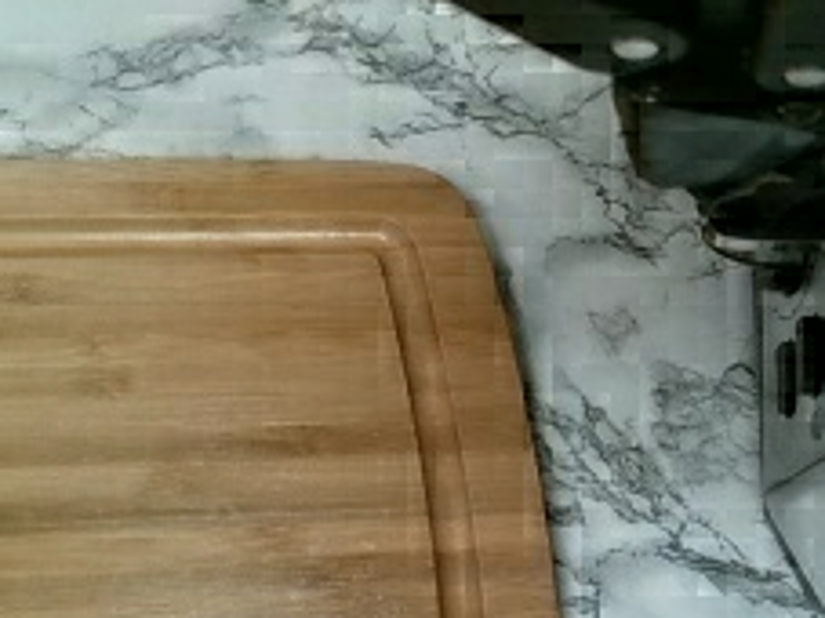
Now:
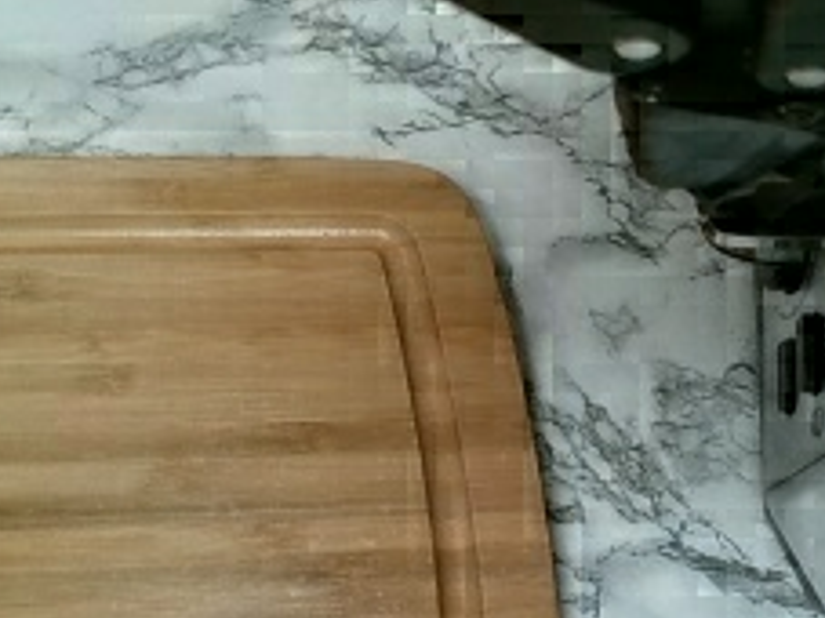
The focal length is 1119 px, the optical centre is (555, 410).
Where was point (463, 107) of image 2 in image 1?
[460, 107]
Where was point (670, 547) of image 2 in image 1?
[669, 547]
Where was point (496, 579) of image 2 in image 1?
[496, 581]
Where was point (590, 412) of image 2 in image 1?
[589, 413]
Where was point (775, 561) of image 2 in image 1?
[775, 562]
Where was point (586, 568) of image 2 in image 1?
[586, 570]
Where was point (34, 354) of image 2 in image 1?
[32, 357]
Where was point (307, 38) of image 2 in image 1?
[304, 39]
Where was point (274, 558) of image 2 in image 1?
[274, 561]
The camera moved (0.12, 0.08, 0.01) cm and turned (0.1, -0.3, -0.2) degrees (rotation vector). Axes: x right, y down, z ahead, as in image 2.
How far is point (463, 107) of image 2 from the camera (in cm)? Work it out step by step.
Match in image 1: (460, 107)
Lens distortion: small
With the camera's turn undone = (460, 107) rotated by (-0.1, 0.3, 0.2) degrees = (467, 109)
Disparity in x = 467 - 463 = 4 px, too small to triangulate
Estimated depth ≈ 29.4 cm
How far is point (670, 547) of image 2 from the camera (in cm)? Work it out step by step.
Match in image 1: (669, 547)
Lens distortion: small
With the camera's turn undone = (669, 547) rotated by (-0.1, 0.3, 0.2) degrees = (674, 549)
Disparity in x = 674 - 670 = 4 px, too small to triangulate
Estimated depth ≈ 27.0 cm
